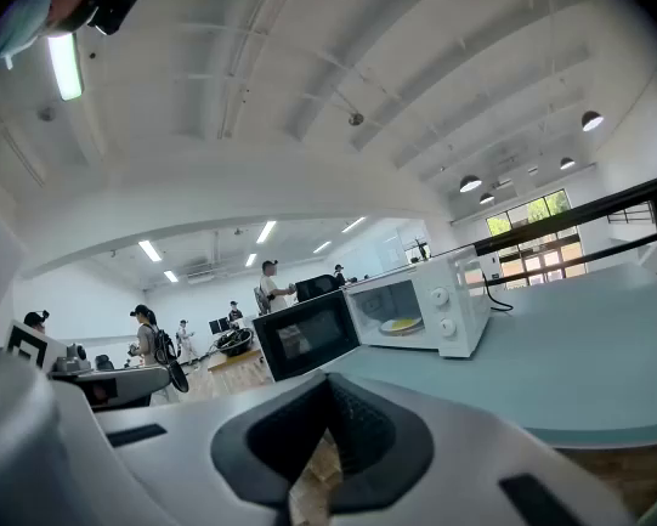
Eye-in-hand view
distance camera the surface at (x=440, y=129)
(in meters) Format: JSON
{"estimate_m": 3.097}
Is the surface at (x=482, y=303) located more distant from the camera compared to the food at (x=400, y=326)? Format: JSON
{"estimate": false}
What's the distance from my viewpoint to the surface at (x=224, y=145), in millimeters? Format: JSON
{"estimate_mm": 2166}
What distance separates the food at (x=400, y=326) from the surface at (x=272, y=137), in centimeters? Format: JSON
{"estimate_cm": 326.5}
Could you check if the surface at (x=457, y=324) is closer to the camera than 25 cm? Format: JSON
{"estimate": false}
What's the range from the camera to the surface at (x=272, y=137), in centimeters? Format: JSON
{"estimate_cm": 264.7}
